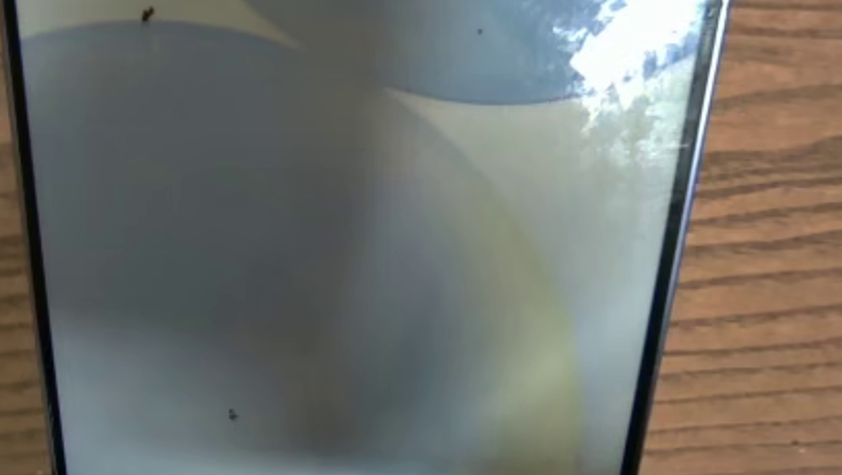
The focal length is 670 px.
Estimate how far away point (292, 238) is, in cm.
7.5
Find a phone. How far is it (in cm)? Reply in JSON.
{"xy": [360, 114], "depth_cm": 7.0}
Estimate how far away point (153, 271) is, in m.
0.08
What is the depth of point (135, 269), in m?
0.08
